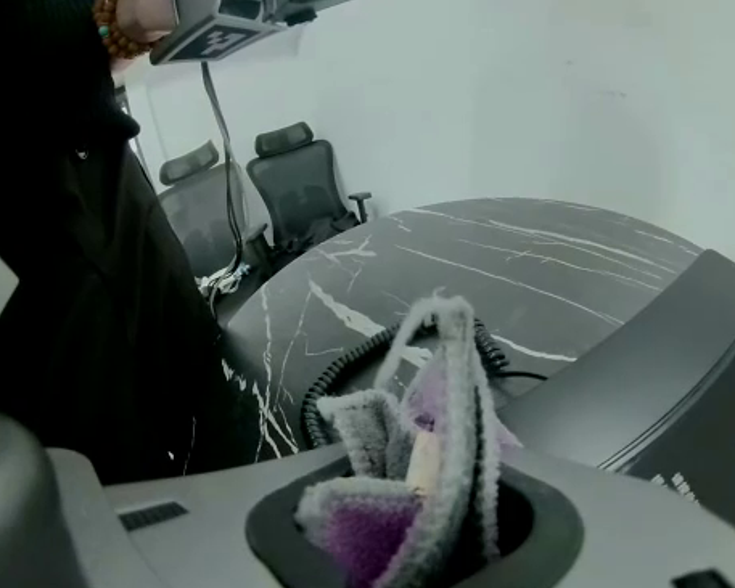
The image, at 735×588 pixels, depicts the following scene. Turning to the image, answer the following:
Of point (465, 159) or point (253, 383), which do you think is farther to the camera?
point (465, 159)

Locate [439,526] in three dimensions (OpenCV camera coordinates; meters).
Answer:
(0.018, 0.068, 0.050)

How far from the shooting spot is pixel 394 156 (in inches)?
43.86

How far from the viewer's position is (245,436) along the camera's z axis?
0.173 metres

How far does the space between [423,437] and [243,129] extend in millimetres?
1998

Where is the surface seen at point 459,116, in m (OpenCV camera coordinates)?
(0.303, -0.658, 0.745)

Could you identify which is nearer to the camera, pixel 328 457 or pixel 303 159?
pixel 328 457

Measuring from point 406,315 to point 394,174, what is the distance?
3.668 ft

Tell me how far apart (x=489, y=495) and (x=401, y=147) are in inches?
49.44

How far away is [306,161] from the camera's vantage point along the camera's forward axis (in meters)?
1.482

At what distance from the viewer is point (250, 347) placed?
0.869 feet

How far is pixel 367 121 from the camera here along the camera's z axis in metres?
1.153

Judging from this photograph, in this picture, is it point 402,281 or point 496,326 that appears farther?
point 402,281

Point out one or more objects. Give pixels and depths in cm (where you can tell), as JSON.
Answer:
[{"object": "purple-and-grey cloth", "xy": [443, 376]}, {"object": "black desk phone", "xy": [702, 376]}, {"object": "marble table", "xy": [427, 257], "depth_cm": 33.5}]

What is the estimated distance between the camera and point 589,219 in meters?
0.348

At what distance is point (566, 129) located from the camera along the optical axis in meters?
0.470

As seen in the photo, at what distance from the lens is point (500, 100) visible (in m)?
0.591

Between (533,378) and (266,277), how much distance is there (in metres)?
1.224
